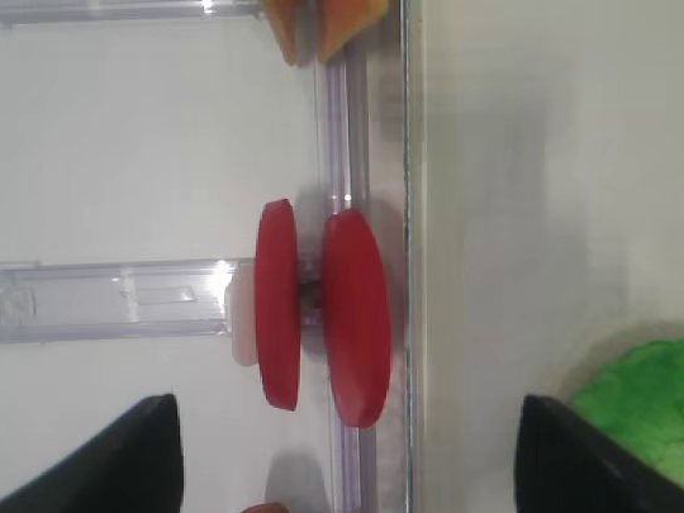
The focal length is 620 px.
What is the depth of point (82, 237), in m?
0.28
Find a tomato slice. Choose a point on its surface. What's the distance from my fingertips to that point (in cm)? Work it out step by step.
Where the fingertips would meet: at (348, 419), depth: about 12.1 cm
Tomato slice: at (355, 284), depth: about 20.9 cm
Ahead = object depth - fingertip depth = 20.9 - 12.1 = 8.8 cm
Right of the fingertips: about 0.3 cm
Down from the fingertips: about -2.5 cm
Total distance = sqrt(ahead^2 + right^2 + down^2) = sqrt(8.8^2 + 0.3^2 + (-2.5)^2) = 9.2 cm
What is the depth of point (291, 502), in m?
0.30
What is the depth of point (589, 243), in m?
0.28
